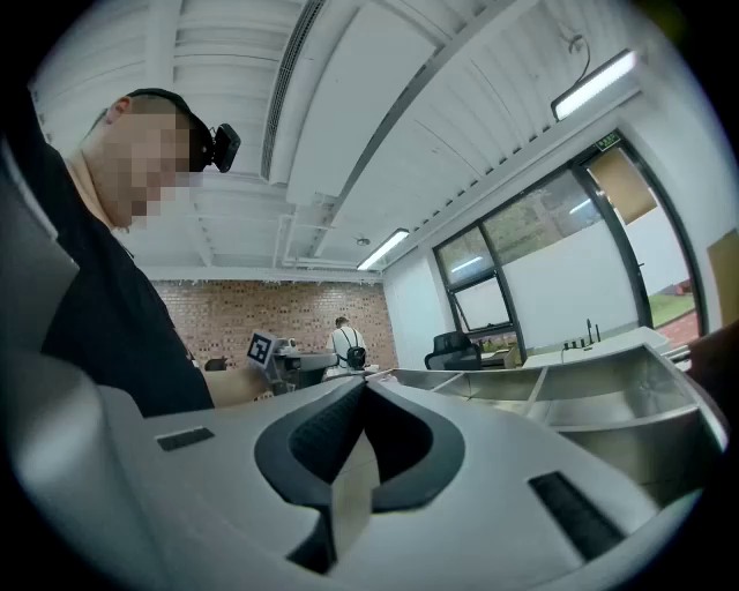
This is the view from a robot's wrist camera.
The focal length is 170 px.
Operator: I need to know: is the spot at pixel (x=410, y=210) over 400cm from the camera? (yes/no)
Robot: no
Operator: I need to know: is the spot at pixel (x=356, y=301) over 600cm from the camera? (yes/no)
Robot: no
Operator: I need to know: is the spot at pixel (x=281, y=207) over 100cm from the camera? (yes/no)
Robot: yes
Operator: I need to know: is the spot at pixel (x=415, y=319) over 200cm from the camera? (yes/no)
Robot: yes
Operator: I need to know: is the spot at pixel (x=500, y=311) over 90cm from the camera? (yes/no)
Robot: yes
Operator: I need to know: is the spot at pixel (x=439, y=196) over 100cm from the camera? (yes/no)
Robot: yes
